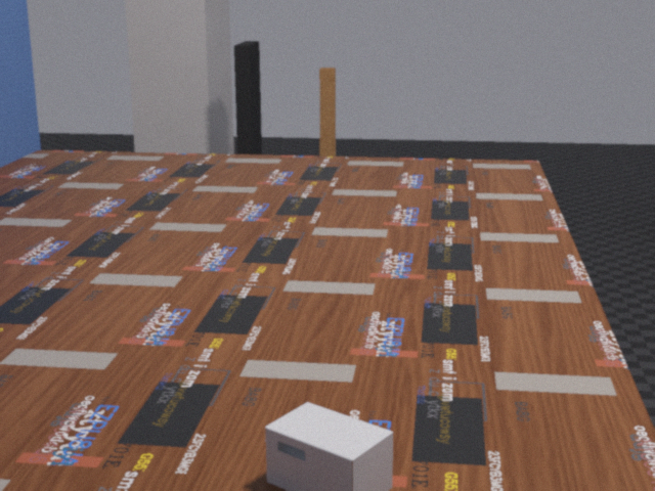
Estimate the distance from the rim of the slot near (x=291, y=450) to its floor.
7 mm.
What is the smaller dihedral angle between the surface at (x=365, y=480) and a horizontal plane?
90°.
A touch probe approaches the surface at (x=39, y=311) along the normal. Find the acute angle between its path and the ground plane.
90°.
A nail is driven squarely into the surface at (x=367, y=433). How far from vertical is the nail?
0°.
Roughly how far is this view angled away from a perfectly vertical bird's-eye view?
73°.
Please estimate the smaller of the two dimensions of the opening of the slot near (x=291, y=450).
7 mm.
